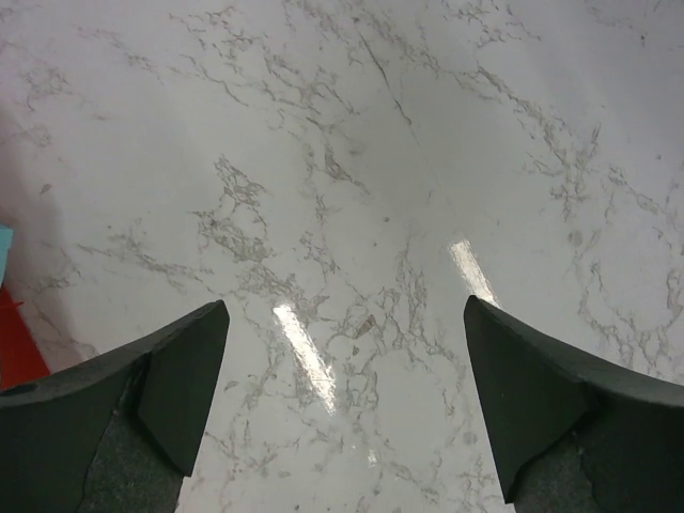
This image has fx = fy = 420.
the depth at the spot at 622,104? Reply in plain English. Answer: The spot at 622,104 appears at a camera distance of 34.6 centimetres.
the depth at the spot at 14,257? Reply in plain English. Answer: The spot at 14,257 appears at a camera distance of 35.4 centimetres.
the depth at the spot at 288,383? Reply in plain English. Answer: The spot at 288,383 appears at a camera distance of 36.0 centimetres.
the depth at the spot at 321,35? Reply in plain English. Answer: The spot at 321,35 appears at a camera distance of 34.3 centimetres.
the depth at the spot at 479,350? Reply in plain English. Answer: The spot at 479,350 appears at a camera distance of 13.6 centimetres.
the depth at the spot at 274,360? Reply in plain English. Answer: The spot at 274,360 appears at a camera distance of 35.9 centimetres.
